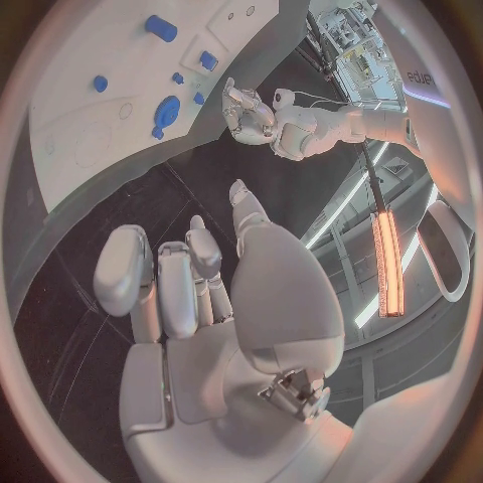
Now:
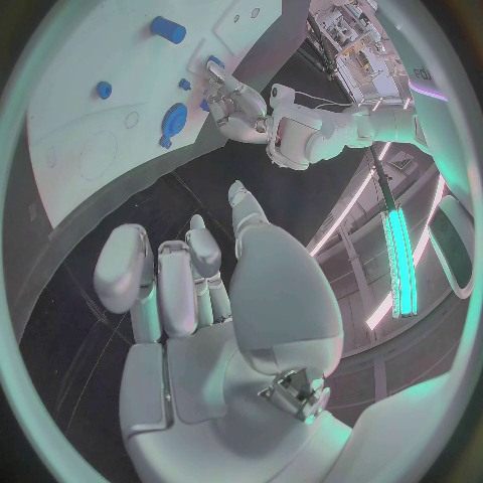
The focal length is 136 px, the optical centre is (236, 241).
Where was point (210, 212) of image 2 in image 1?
[203, 205]
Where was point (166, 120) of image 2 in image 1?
[159, 111]
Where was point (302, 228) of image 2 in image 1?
[295, 225]
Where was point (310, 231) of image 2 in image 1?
[302, 228]
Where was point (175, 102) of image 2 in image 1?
[168, 94]
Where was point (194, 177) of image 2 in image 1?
[187, 169]
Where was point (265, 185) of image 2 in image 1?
[257, 180]
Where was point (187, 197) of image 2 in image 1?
[180, 189]
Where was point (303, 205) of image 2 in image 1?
[295, 202]
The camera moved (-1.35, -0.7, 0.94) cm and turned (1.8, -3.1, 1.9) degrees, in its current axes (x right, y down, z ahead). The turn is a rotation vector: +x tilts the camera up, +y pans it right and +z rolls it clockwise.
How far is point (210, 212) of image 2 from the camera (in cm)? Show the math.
Same point in image 1: (203, 205)
Lens distortion: too large to triangulate
Depth by eye ≈ 101.2 cm
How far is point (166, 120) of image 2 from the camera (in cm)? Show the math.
Same point in image 1: (159, 111)
Lens distortion: too large to triangulate
Depth by eye ≈ 19.3 cm
